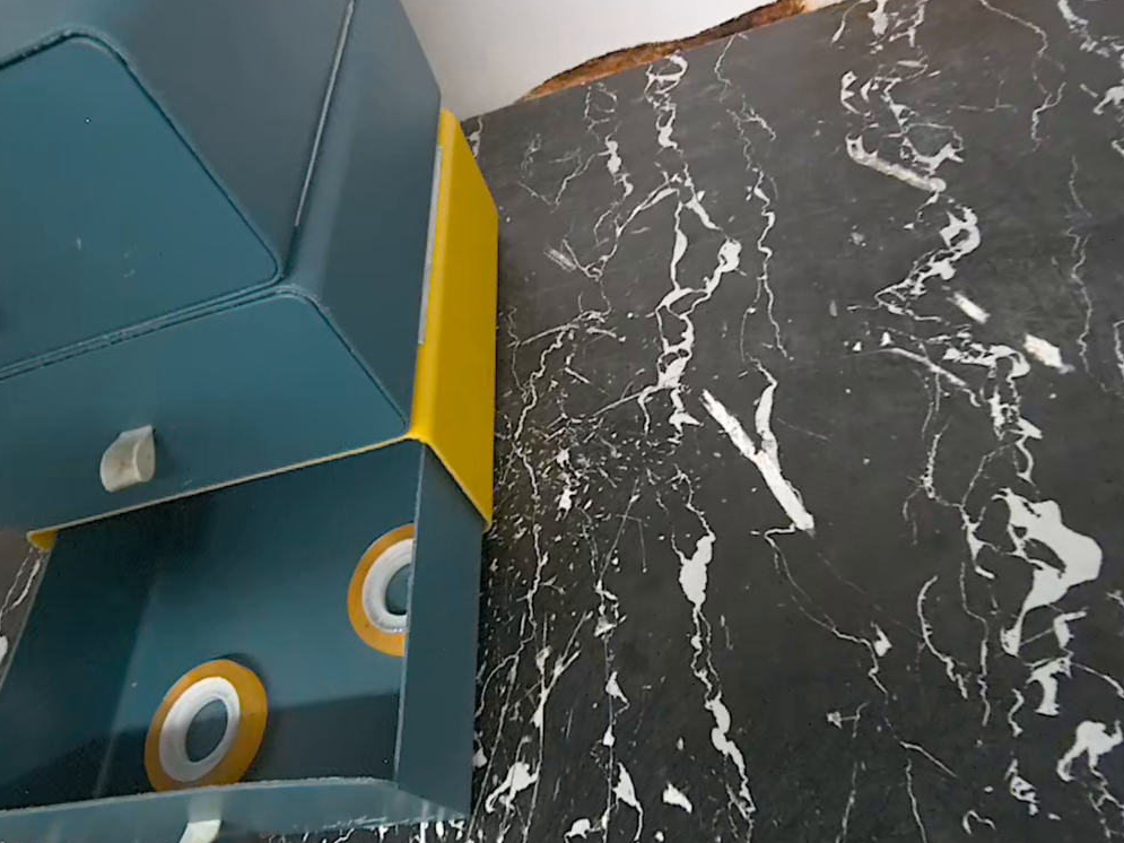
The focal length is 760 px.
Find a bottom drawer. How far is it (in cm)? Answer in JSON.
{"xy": [231, 575], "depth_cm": 37.2}
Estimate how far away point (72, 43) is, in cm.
16.9
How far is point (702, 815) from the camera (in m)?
0.256
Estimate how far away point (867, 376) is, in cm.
32.4
